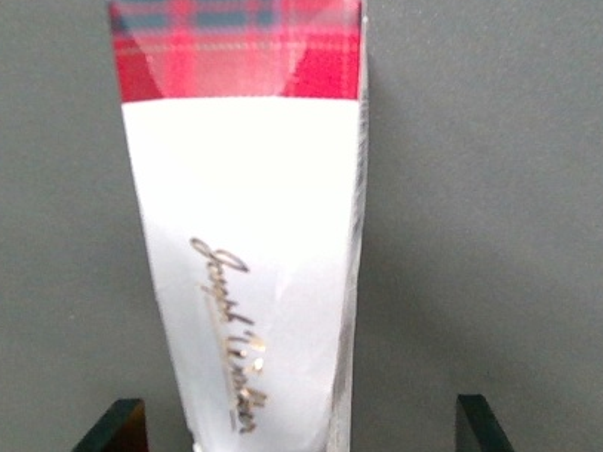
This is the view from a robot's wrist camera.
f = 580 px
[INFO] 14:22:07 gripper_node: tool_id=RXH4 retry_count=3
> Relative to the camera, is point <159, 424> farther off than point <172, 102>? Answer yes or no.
Yes.
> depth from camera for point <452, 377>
About 0.202 meters.
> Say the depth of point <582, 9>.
About 0.173 meters.
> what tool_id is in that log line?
RXH4
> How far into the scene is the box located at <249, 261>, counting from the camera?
About 0.087 meters.
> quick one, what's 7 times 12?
7 times 12 is 84.
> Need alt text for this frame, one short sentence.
A white package with a red plaid end and gold script lettering on a grey surface.
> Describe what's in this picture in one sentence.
A long white package with a red tartan band and shiny gold cursive writing lies on a plain grey surface, with two dark gripper tips at the bottom edge.
